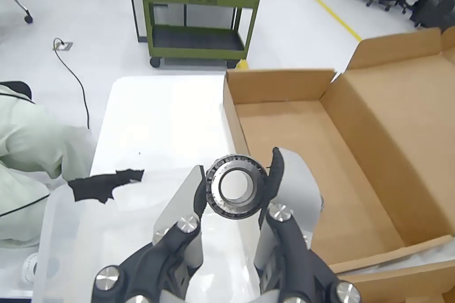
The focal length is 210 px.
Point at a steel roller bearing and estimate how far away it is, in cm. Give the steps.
Location: (245, 205)
Endpoints: (229, 218), (240, 154)
Apparent span = sqrt((240 - 229)^2 + (218 - 154)^2) = 65 px
Real span ≈ 3.8 cm
Distance from the camera = focal length * real span / apparent span = 210 * 3.8 / 65 = 12.3 cm
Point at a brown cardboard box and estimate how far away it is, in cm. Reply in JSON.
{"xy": [408, 146], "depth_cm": 28.4}
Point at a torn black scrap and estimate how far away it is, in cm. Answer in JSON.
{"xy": [97, 187], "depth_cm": 19.6}
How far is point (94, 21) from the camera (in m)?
1.720
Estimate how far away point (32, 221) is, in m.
0.428
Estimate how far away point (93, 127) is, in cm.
109.5
